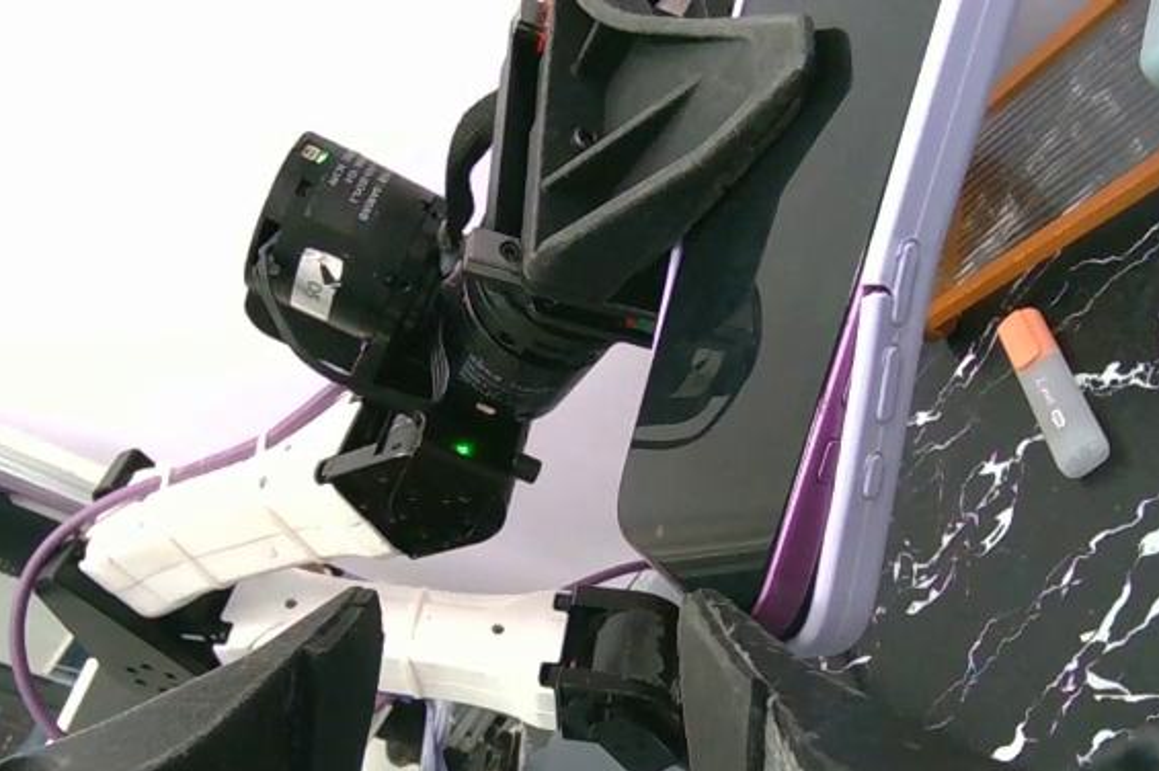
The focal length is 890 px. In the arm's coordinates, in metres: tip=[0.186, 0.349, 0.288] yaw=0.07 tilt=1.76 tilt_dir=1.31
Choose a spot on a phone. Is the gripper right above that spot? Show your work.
Phone: at (770, 472)
Spot straight below the gripper: right of the picture
Error right in the picture ≈ 0.039 m (measured in the arm's xy plane; from this camera angle, the point appears left of the landing spot)
Error up in the picture ≈ 0.005 m
Picture right, in the arm's axes = (cos(yaw), sin(yaw)) = (cos(0.07), sin(0.07)) = (0.998, 0.070)
Picture up, in the arm's axes = (-sin(yaw), cos(yaw)) = (-0.070, 0.998)
Move = error right × picture right + error up × picture up = 0.039 × (0.998, 0.070) + 0.005 × (-0.070, 0.998) = (0.039, 0.008) m
Target = tip + move = (0.186, 0.349) + (0.039, 0.008) = (0.225, 0.357) m
Length of the move = √(0.039² + 0.008²) = 0.040 m
Lined up (within 0.02 m)? 0.040 ≥ 0.02, so no
